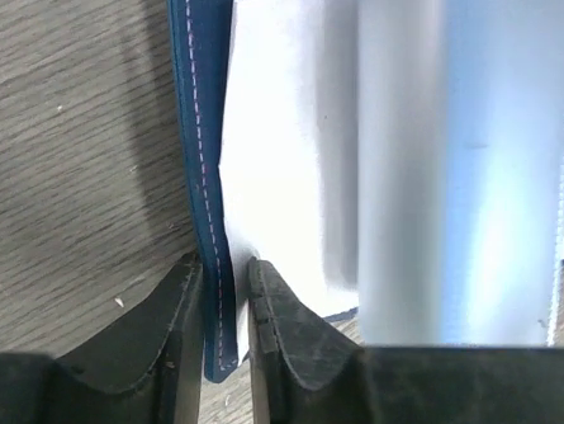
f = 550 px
Prompt: Estimate the distance between the camera and the surface at [539, 211].
1) 0.235 m
2) 0.124 m
Response: 2

Prompt: Can you tell if the surface at [185, 338] is more than 0.2 m away from the camera?
1) No
2) Yes
Response: 1

Prompt: Which is the more faraway one, the surface at [237, 99] or the surface at [306, 331]?
1) the surface at [306, 331]
2) the surface at [237, 99]
Response: 2

Prompt: Estimate how far from the lens the surface at [23, 184] is.
1) 0.048 m
2) 0.127 m
3) 0.206 m
4) 0.078 m
Response: 2

Prompt: Give an estimate of the distance between the surface at [23, 184] and the surface at [306, 331].
1) 0.079 m
2) 0.158 m
3) 0.112 m
4) 0.056 m
Response: 1

